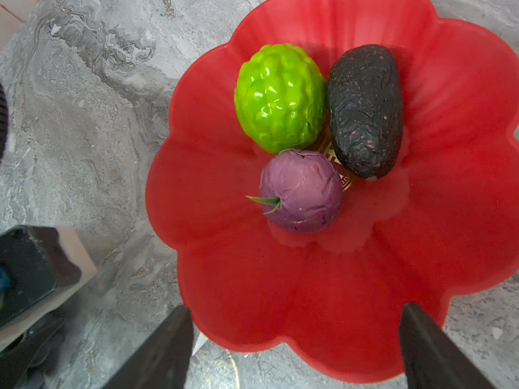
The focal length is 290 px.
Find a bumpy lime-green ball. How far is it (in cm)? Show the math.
Location: (280, 98)
Edges: (234, 98), (326, 98)
Size in the image = 326 - 234 = 92 px
Real size ≈ 6.5 cm
Depth = focal length × real size / size in the image = 290 × 6.5 / 92 = 20.5 cm
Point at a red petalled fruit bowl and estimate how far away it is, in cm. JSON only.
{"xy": [437, 230], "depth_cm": 17.6}
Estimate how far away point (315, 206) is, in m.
0.177
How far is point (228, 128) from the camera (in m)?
0.255
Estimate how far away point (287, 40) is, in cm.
25.1
